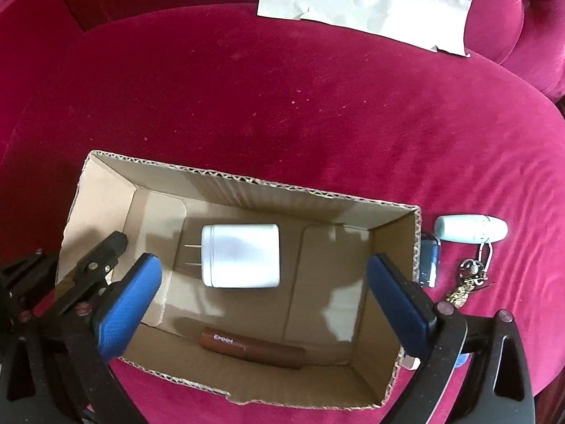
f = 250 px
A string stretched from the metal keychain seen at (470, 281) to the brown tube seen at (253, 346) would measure 189 mm.
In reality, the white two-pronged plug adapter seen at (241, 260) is 50 mm wide.
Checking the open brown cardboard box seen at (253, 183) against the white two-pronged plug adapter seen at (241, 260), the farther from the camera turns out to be the white two-pronged plug adapter.
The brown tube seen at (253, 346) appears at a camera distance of 140 mm.
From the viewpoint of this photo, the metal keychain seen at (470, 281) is 151 mm away.
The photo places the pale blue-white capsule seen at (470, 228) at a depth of 152 mm.
